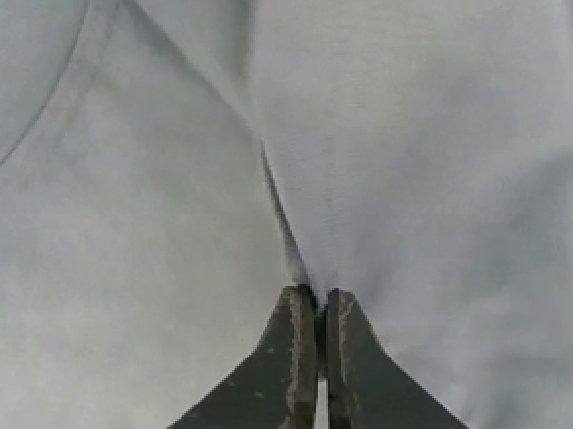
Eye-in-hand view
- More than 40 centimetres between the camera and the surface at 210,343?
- No
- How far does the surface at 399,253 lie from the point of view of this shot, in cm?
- 17.7 centimetres
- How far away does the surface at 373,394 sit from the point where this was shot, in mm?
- 94 millimetres
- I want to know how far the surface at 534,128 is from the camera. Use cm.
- 17.7 centimetres
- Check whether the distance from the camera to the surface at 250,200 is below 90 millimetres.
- No
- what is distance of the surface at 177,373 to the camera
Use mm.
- 180 millimetres
